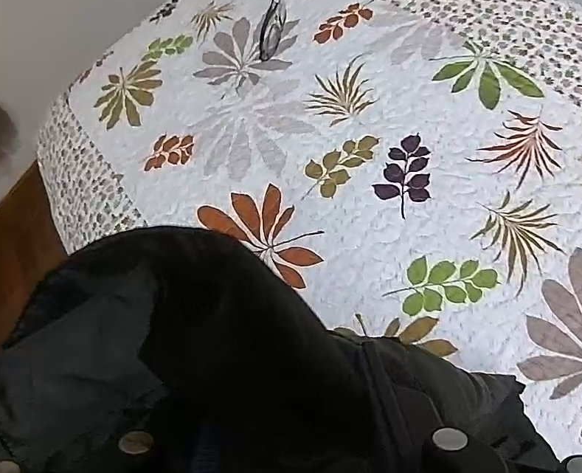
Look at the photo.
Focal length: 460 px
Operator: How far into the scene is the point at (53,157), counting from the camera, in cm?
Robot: Around 72.5 centimetres.
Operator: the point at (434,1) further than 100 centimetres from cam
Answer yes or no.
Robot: No.
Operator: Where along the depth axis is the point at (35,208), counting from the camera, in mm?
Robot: I'd estimate 1436 millimetres.
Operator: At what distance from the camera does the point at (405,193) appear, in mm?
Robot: 472 millimetres, roughly.
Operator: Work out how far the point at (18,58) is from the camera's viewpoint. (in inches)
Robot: Roughly 42.9 inches.
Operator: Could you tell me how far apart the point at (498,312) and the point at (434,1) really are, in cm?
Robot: Looks like 44.7 centimetres.
